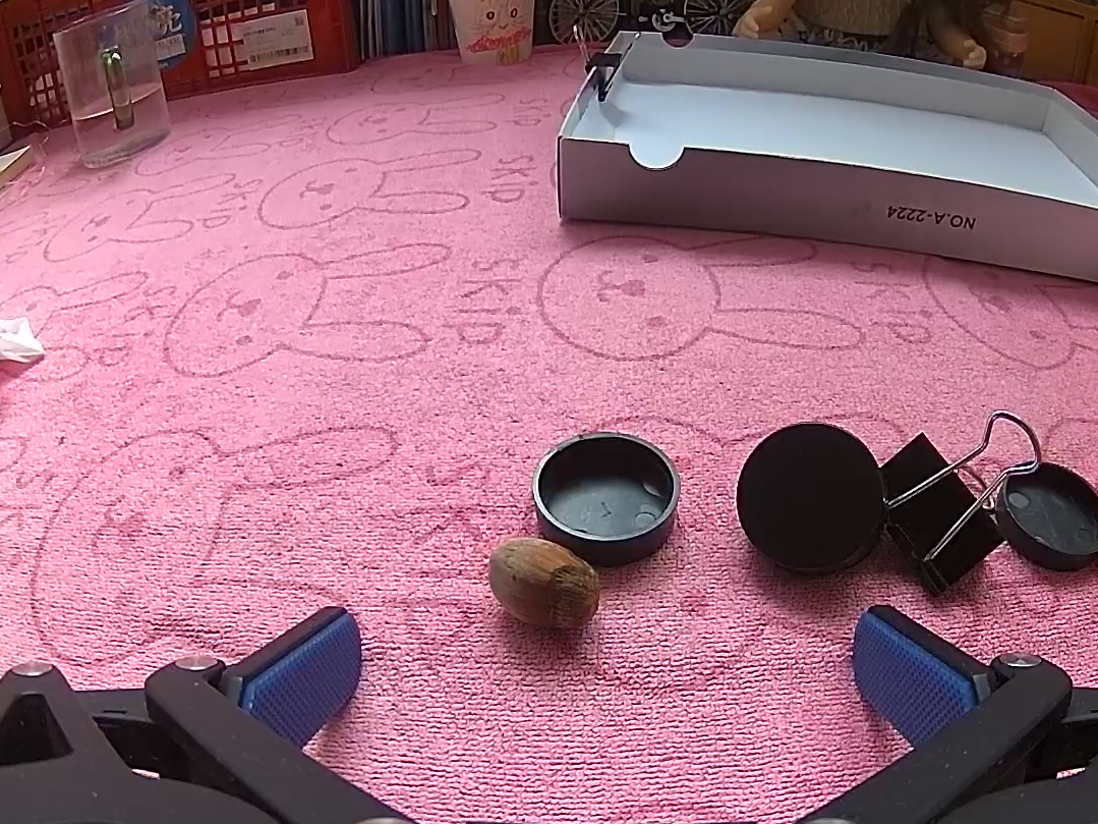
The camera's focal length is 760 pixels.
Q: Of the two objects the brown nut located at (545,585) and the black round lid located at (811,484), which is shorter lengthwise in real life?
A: the brown nut
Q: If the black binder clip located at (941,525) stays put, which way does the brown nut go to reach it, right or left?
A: right
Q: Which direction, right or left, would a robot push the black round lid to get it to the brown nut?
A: left
